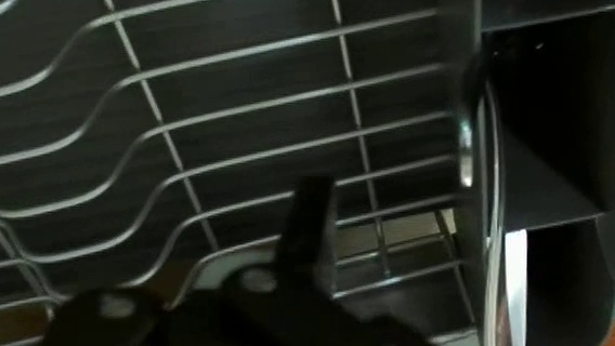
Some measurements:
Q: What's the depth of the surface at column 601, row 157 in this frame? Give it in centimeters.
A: It's about 27.7 centimeters away.
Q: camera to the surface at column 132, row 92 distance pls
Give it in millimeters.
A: Depth: 340 millimeters.
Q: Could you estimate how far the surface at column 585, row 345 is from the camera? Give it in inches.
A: It's 13.3 inches away.
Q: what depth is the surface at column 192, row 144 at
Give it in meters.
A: Roughly 0.369 meters from the viewpoint.
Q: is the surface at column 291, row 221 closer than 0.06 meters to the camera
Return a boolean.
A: false
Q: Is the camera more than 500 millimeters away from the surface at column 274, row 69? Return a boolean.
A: false
